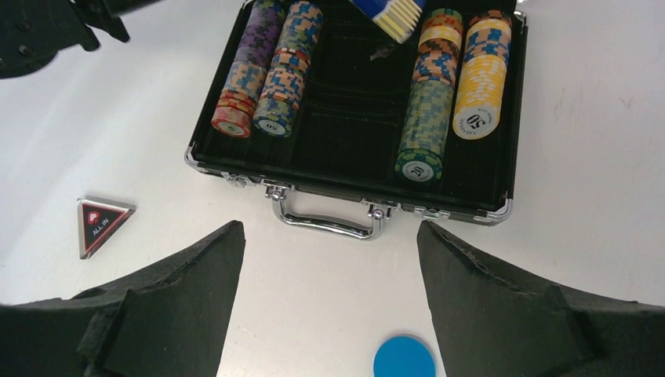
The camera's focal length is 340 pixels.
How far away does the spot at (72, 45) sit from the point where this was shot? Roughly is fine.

0.18 metres.

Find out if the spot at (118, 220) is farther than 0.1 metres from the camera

yep

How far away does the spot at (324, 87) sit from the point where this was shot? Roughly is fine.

0.35 metres.

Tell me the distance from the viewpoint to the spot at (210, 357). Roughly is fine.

It's roughly 0.11 metres from the lens.

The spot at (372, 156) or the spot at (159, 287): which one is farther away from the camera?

It would be the spot at (372, 156).

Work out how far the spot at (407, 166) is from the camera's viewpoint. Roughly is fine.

I'd say 0.30 metres.

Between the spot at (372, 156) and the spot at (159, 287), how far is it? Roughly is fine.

They're about 0.26 metres apart.

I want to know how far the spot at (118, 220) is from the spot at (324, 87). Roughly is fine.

Straight line: 0.26 metres.

